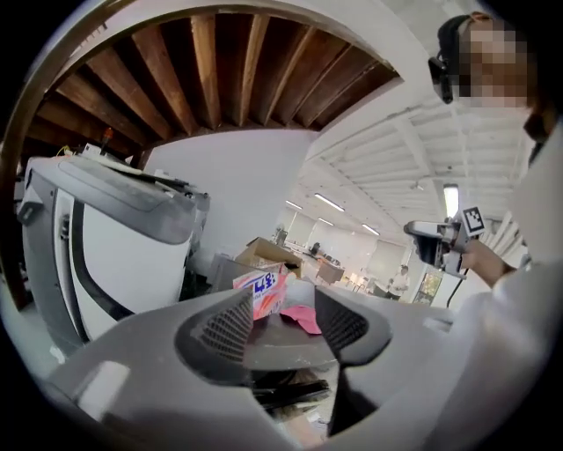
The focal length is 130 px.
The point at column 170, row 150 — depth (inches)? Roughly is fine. Its depth is about 42 inches.
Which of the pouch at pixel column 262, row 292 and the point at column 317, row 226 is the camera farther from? The point at column 317, row 226, I'd say.
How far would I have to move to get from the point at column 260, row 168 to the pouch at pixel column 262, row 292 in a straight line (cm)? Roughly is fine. They're about 141 centimetres apart.
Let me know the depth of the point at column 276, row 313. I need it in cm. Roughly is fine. 40 centimetres from the camera.
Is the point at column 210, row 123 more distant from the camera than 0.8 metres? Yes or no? Yes.
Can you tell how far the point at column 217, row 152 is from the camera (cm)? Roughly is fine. Roughly 125 centimetres from the viewpoint.
